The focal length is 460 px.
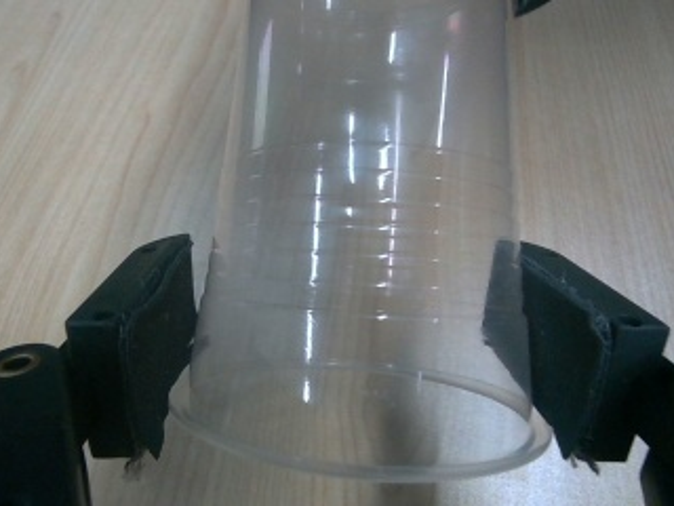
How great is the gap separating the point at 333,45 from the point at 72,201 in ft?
0.54

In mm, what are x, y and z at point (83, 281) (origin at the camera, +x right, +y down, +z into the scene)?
(-100, 11, 172)

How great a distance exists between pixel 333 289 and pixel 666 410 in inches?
2.00

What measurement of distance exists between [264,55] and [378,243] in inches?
1.62

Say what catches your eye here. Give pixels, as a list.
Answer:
- clear plastic cup (369, 211)

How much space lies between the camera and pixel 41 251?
0.18m

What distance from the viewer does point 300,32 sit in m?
0.08

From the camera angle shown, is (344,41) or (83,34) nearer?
(344,41)

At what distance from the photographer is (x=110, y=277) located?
79 millimetres

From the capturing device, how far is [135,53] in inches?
9.61

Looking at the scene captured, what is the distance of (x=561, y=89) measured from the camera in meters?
0.21

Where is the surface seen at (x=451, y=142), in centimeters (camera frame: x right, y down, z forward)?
(1.9, -1.9, 7.9)

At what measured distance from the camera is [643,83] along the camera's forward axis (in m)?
0.21

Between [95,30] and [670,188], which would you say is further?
[95,30]

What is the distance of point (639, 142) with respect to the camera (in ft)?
0.63

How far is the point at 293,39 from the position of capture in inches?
3.19

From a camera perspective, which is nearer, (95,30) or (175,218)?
(175,218)
